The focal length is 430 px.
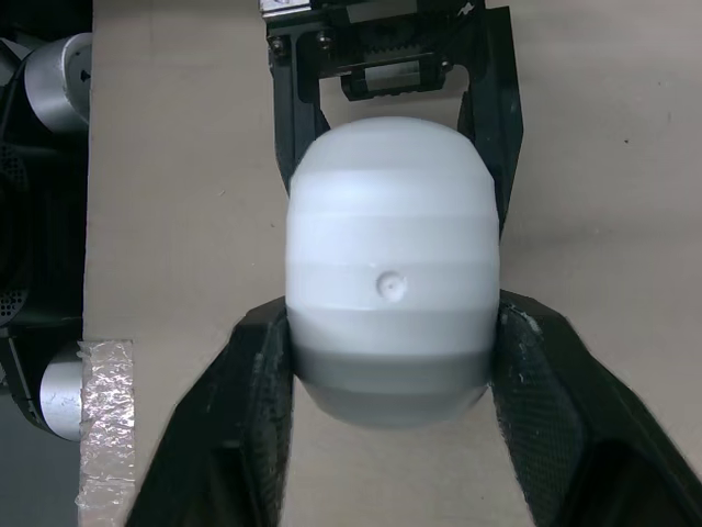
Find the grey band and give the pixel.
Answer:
(386, 373)

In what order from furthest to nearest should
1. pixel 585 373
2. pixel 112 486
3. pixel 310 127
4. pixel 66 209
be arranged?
pixel 66 209, pixel 112 486, pixel 310 127, pixel 585 373

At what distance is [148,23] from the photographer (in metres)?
0.214

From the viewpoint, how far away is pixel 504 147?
4.38 inches

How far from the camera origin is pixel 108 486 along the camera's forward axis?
0.194 meters

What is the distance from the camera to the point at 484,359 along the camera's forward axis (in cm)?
8.5

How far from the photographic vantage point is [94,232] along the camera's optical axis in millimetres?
207

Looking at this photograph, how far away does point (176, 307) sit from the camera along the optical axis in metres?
0.204

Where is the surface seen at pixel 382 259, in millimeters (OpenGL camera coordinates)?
(5, 1, -79)

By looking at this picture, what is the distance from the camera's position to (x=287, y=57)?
0.125 meters

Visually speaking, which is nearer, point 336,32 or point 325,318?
point 325,318

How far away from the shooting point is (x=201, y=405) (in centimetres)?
6.5

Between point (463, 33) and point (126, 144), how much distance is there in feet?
0.545

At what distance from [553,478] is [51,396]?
0.336 metres

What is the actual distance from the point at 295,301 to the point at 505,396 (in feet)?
0.147

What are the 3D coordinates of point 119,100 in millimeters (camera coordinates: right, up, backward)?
(-115, 80, -211)

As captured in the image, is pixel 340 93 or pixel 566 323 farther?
pixel 340 93
